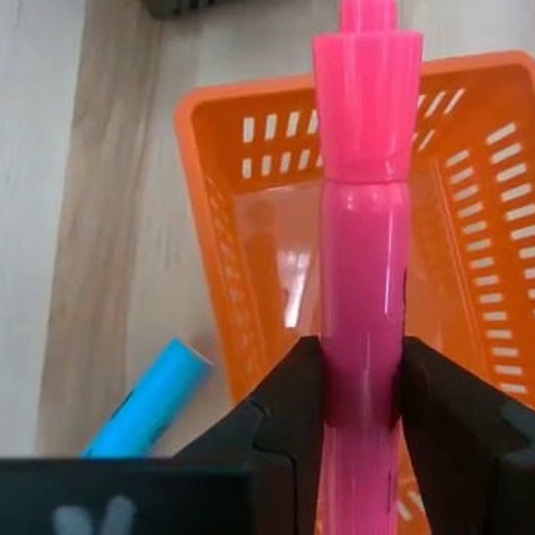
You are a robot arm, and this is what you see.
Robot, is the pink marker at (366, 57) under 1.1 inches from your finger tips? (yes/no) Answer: no
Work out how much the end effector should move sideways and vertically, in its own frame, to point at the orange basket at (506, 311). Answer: right 2.3 inches, then down 0.8 inches
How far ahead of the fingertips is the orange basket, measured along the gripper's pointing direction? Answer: 2.5 inches
